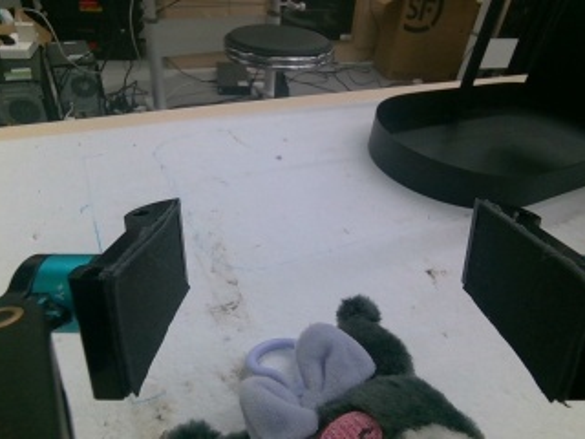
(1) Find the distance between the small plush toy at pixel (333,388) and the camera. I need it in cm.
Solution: It's 12 cm away.
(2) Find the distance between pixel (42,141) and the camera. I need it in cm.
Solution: It's 32 cm away.
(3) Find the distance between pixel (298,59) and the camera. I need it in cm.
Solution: It's 106 cm away.
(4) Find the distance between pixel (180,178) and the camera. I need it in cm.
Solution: It's 29 cm away.
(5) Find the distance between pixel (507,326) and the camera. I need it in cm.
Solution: It's 9 cm away.
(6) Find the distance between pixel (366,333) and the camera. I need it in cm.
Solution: It's 15 cm away.
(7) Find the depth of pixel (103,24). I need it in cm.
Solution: About 223 cm.
